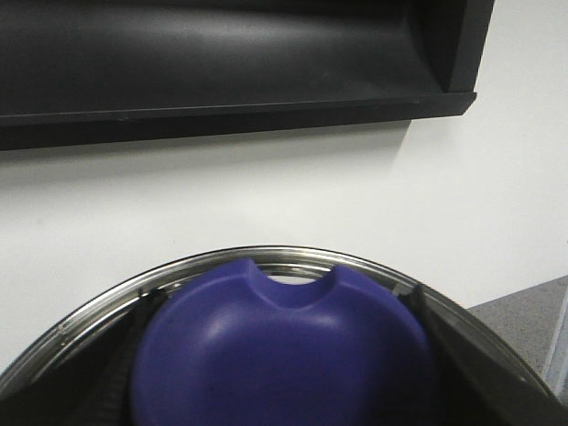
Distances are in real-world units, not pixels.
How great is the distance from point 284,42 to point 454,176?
0.971 feet

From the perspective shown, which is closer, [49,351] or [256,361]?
[256,361]

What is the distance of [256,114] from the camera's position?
31.8 centimetres

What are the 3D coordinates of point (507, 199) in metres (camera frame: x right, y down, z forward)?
(0.294, -0.018, 0.600)

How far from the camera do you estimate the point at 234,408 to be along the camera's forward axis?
83mm

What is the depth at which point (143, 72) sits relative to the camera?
291 mm

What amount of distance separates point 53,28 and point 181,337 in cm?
25.8

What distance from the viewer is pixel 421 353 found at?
84 mm

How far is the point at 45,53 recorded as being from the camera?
10.52 inches

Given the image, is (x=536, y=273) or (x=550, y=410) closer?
(x=550, y=410)

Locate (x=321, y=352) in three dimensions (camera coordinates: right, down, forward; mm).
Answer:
(7, 27, 89)

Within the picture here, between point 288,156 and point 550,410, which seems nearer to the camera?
point 550,410

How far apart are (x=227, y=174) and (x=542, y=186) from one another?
0.464m

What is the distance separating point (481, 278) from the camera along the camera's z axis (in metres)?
0.635

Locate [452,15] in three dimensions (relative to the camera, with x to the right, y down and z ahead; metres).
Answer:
(0.139, -0.163, 0.369)

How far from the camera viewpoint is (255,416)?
3.28 inches

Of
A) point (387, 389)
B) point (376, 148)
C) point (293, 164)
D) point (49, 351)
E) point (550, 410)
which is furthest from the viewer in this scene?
point (376, 148)

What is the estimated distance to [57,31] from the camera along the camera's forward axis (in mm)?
272

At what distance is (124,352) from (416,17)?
396 mm

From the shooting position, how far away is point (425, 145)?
1.628 feet

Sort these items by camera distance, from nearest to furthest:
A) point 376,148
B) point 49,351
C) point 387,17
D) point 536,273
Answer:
point 49,351, point 387,17, point 376,148, point 536,273

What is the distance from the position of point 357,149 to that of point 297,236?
10.8 cm

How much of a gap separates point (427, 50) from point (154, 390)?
393 millimetres
